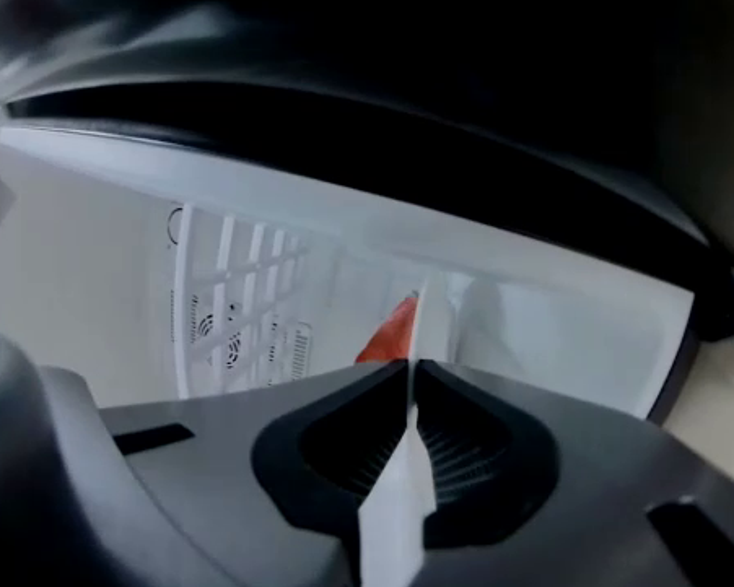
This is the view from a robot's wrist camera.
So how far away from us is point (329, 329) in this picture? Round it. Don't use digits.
twenty-eight centimetres

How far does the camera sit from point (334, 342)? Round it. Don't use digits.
twenty-eight centimetres

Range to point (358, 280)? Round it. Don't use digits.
twenty-six centimetres

